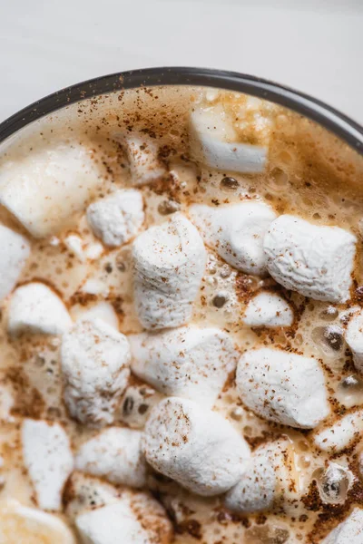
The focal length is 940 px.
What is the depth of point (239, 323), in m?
0.147
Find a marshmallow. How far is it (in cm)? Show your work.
Position in the image: (168, 272)
Edge pixels: (159, 328), (177, 212)
Size in the image = sqrt((177 - 159)**2 + (328 - 212)**2) = 117 px
Actual size ~ 1.8 cm
Distance from the camera = focal length * actual size / size in the image = 940 * 1.8 / 117 = 14.5 cm
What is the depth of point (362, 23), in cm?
16.3
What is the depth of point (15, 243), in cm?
15.2
